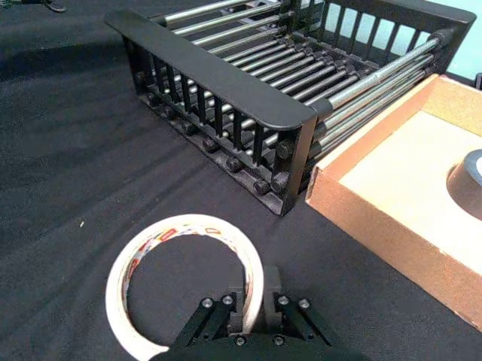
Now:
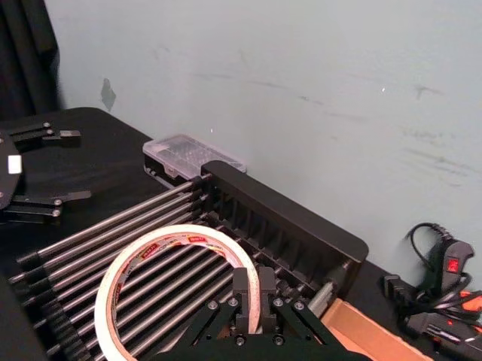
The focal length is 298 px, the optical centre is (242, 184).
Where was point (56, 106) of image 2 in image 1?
out of view
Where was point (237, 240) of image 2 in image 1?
[323, 52]
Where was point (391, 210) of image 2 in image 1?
out of view
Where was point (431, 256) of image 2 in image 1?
out of view
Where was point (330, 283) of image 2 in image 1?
[435, 39]
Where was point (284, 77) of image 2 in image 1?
out of view
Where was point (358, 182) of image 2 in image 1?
out of view
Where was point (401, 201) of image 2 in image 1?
out of view
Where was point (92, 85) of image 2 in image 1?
out of view
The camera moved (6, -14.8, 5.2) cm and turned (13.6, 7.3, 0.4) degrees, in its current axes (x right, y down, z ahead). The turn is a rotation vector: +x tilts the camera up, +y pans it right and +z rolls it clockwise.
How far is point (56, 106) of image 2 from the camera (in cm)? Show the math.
Match in image 1: out of view, so can't triangulate
Depth by eye ~ 92.7 cm
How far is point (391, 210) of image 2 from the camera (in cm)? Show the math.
Match in image 1: out of view, so can't triangulate
Depth by eye ~ 34.1 cm
